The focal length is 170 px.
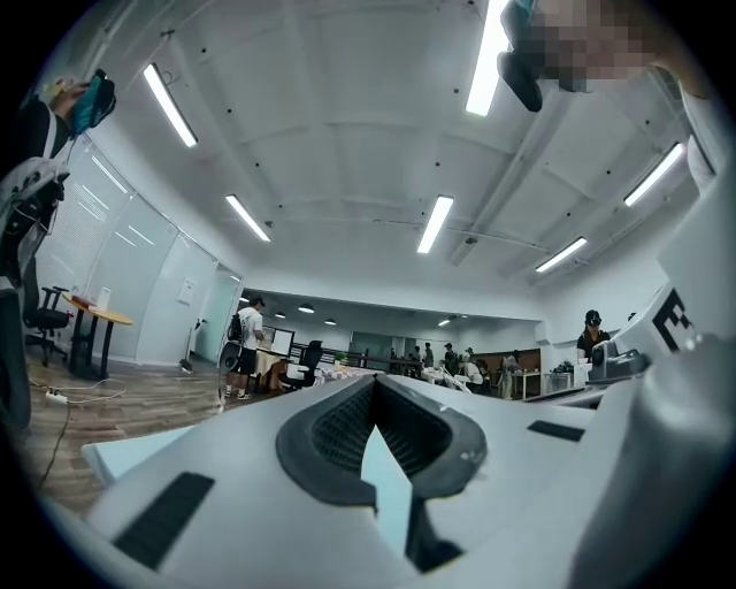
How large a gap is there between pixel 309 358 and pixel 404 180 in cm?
337.0

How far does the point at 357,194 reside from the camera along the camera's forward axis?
2.887 meters

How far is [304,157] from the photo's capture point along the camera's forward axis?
222.8cm

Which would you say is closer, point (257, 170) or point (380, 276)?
point (257, 170)

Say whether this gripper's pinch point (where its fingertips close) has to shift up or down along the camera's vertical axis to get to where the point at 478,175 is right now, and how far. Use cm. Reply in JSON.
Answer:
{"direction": "up", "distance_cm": 178.0}

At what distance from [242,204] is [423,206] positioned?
303.0cm

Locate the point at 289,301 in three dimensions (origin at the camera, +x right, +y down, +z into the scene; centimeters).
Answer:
(-276.9, 34.4, 561.1)

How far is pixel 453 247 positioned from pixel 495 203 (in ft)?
4.767

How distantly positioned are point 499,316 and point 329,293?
4023 mm

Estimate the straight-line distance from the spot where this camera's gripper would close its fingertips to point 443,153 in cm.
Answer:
283.2

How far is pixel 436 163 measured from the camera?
6.837 feet

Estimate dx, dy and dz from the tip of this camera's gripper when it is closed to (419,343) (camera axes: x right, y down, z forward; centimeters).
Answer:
(142.4, 145.8, 476.5)

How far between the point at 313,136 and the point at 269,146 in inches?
30.60

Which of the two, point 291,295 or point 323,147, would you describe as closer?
point 323,147

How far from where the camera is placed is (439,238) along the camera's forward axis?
351.8 centimetres

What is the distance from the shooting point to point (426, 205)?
2.827 metres

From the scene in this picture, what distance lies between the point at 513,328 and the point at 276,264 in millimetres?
7192

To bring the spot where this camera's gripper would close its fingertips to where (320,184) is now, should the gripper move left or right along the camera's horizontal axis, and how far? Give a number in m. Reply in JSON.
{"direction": "left", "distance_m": 0.897}

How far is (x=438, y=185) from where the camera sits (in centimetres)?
241.4

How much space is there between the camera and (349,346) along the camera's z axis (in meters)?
5.028

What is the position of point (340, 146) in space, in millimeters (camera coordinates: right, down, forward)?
(-422, -2097, 2056)

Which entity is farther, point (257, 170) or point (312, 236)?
point (312, 236)

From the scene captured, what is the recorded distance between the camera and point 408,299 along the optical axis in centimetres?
377.8

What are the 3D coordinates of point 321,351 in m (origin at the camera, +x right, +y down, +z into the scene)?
(-0.865, 1.056, 2.924)

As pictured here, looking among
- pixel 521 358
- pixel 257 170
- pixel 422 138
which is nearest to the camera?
pixel 422 138

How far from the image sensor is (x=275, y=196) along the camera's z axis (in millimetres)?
3002

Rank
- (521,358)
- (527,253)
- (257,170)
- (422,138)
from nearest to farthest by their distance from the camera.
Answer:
1. (422,138)
2. (257,170)
3. (527,253)
4. (521,358)
